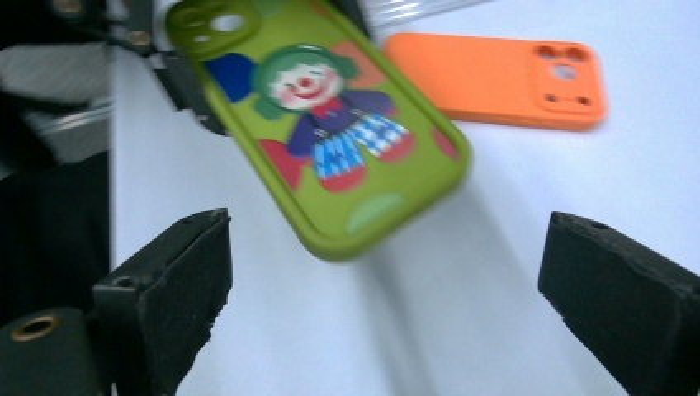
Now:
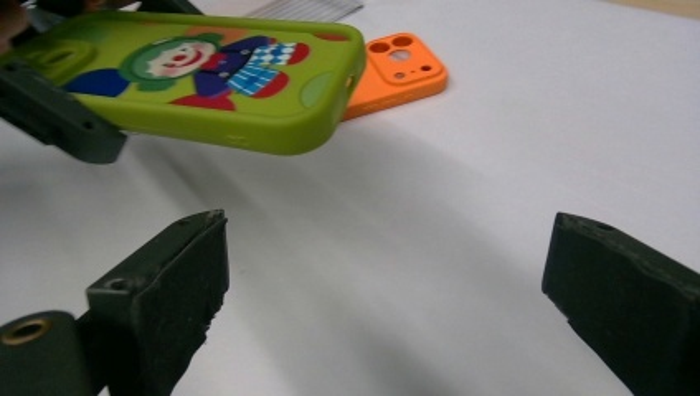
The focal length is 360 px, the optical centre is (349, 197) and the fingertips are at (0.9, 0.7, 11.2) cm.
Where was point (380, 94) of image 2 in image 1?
[521, 112]
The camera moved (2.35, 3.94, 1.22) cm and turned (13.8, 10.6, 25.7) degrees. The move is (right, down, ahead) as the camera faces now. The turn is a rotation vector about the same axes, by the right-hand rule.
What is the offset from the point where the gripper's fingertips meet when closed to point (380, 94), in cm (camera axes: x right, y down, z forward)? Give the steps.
Same point in image 1: (521, 112)
Lens distortion: small
Without the rotation = (521, 112) rotated by (-13.8, -10.6, -25.7) degrees = (412, 155)
Parallax in y = 155 - 94 = 61 px
Pixels from centre = 155 - 197 = -42 px
Depth = (focal length * move down - pixels from centre * move ahead) / parallax = (360 * 3.94 - (-42) * 1.22) / 61 = (1418.4 - (-51.24)) / 61 = 1469.64 / 61 = 24.1 cm
Right of the camera = (x - centre x) * depth / focal length = (380 - 349) * 24.1 / 360 = 2.1 cm
Down from the camera = (y - centre y) * depth / focal length = (94 - 197) * 24.1 / 360 = -6.9 cm
Offset = (right, down, depth) - fingertips = (2.1, -6.9, 24.1) - (0.9, 0.7, 11.2) = (1.2, -7.6, 12.9) cm
Between the fingers? no
